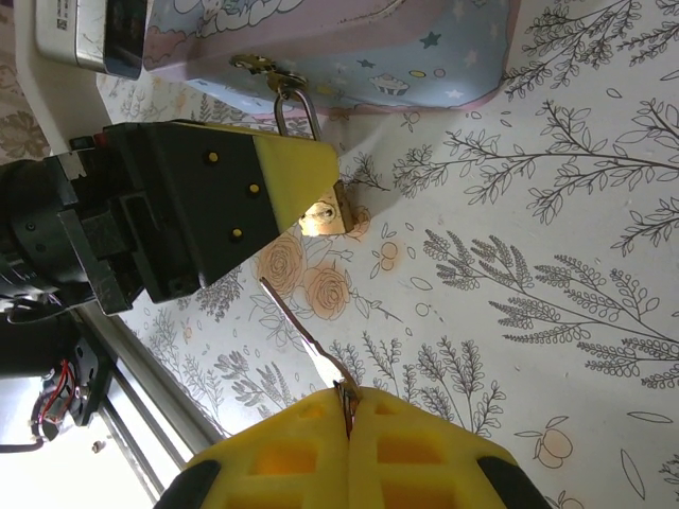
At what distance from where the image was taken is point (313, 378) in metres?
0.213

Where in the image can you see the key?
[302, 334]

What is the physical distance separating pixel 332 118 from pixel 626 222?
0.498 ft

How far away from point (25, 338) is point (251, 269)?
268 mm

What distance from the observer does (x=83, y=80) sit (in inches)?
5.99

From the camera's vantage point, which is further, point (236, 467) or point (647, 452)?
point (647, 452)

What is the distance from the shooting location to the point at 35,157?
0.610m

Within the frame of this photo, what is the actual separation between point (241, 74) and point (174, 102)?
7.42 inches

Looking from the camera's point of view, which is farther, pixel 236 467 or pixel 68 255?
pixel 68 255

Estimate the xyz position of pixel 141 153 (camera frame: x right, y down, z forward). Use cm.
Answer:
(-6.8, -3.4, 13.9)

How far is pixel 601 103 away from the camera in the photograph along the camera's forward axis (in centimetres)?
14.7

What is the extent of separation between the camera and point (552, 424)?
5.64 inches

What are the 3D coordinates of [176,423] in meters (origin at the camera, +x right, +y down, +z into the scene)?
(-0.116, 0.119, 0.288)

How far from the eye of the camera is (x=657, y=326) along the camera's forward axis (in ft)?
0.423

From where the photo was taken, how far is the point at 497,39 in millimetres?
159

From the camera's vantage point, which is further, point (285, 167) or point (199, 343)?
point (199, 343)

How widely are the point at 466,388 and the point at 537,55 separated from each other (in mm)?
136

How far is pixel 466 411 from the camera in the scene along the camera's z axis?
0.534 ft
